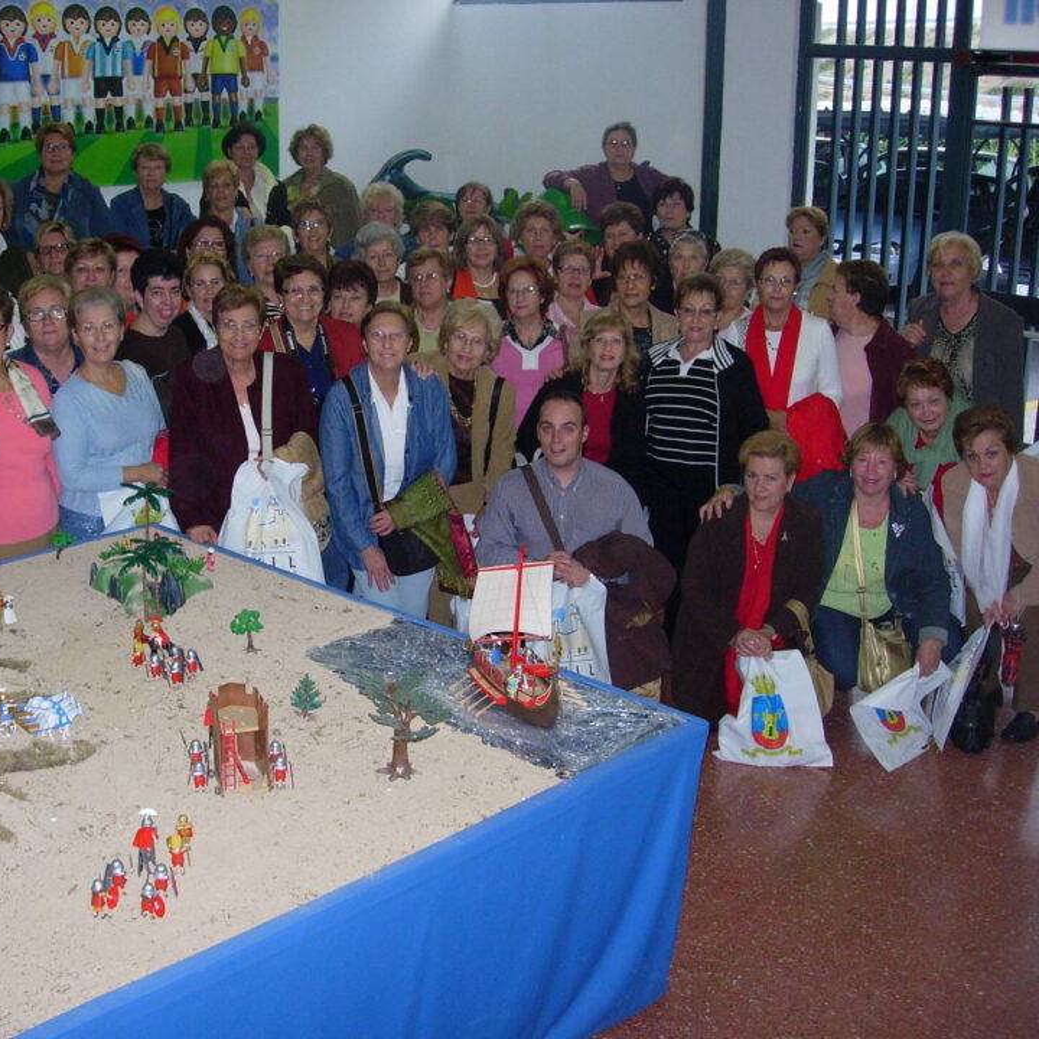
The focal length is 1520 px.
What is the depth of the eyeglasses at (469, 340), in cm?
498.9
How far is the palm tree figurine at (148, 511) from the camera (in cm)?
463.7
